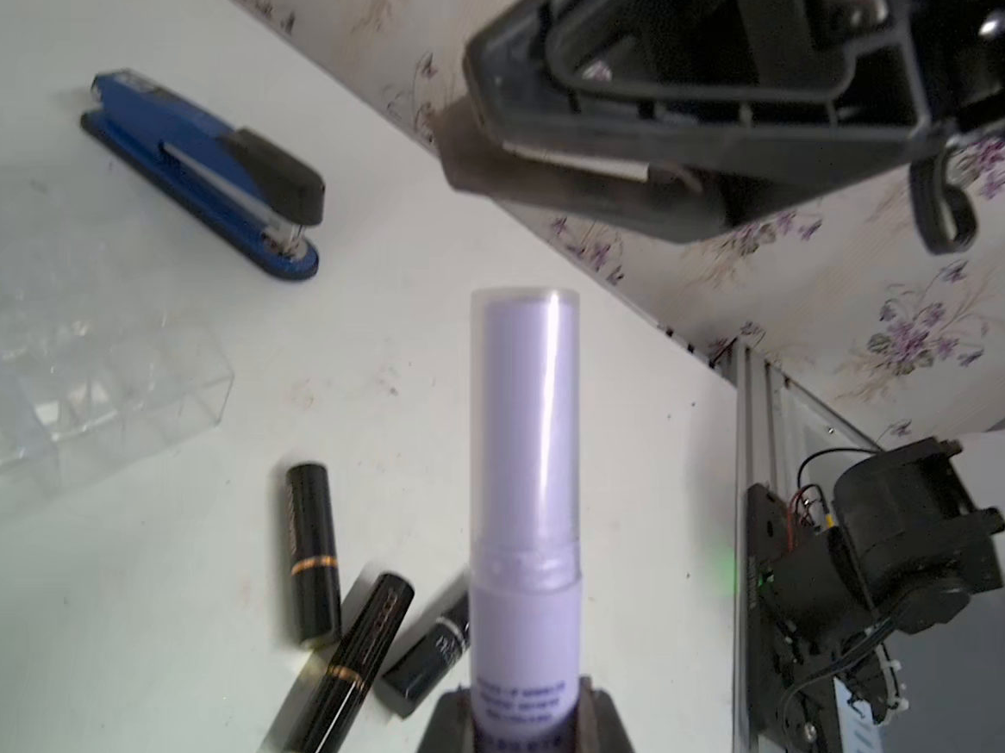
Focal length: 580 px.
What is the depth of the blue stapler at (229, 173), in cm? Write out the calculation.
Actual span ~ 14.3 cm
Edges: (102, 74), (303, 231)
Span in pixels = sqrt((303 - 102)**2 + (231 - 74)**2) = 255 px
Depth = focal length * actual span / span in pixels = 580 * 14.3 / 255 = 32.5 cm
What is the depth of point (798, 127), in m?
0.107
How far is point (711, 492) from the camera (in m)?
0.478
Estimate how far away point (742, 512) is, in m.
0.483
